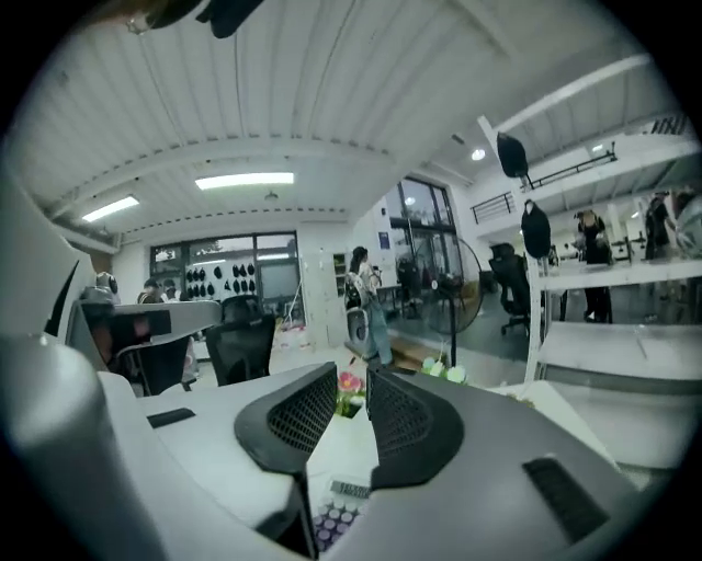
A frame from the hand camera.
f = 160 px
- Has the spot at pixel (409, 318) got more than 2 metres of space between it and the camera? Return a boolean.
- True
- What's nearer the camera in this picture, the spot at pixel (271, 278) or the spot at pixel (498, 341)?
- The nearer one is the spot at pixel (498, 341).
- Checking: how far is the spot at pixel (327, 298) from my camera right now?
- Roughly 3.05 metres from the viewpoint.
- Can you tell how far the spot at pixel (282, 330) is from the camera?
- The spot at pixel (282, 330) sits about 3.13 metres away.
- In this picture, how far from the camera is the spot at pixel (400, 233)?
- The depth is 4.64 metres.
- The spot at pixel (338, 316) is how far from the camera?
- Approximately 3.09 metres.
